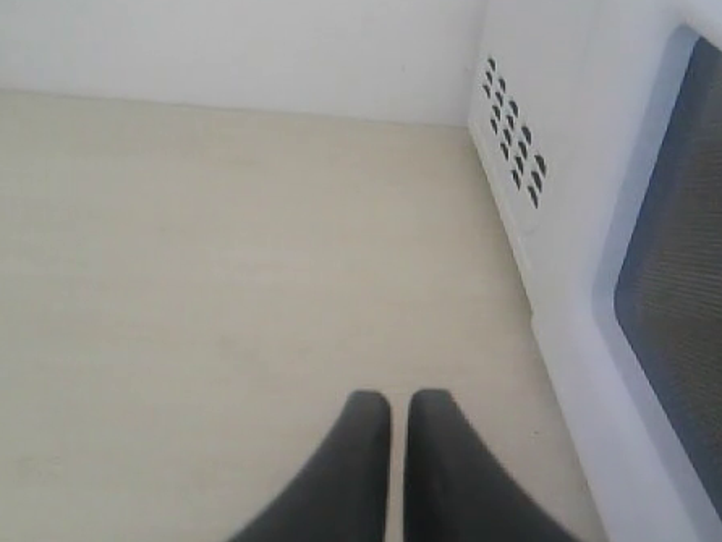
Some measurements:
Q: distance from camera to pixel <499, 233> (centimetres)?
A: Roughly 53.3 cm
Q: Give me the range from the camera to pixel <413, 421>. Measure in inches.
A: Roughly 4.2 in
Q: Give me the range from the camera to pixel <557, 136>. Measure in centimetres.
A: Roughly 41.3 cm
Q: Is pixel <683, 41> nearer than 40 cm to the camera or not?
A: Yep
